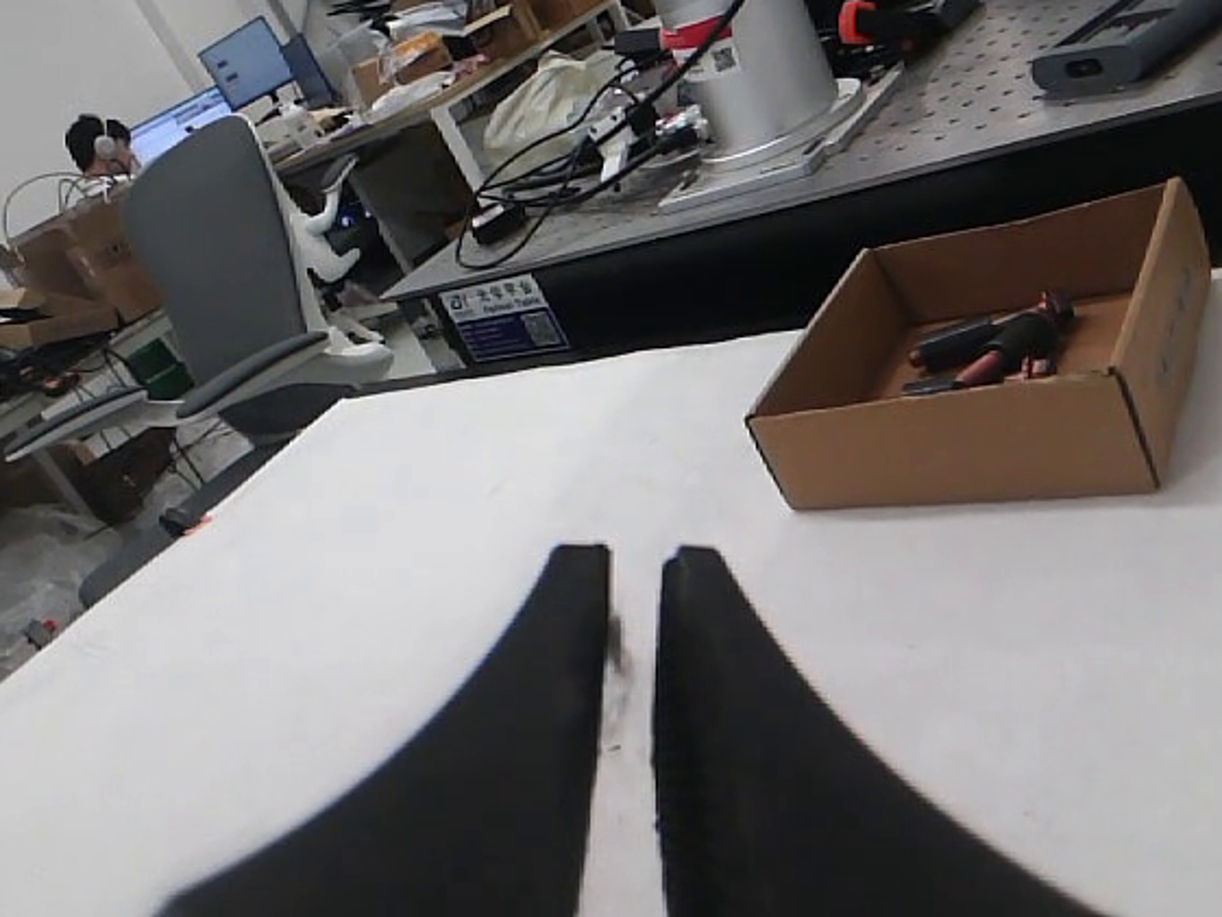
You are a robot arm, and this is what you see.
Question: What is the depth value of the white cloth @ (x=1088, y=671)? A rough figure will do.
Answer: 32 cm

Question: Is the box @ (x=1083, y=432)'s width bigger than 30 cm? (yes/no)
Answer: no

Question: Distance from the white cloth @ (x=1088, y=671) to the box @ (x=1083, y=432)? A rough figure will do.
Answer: 9 cm

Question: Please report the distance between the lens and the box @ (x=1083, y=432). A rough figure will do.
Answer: 37 cm

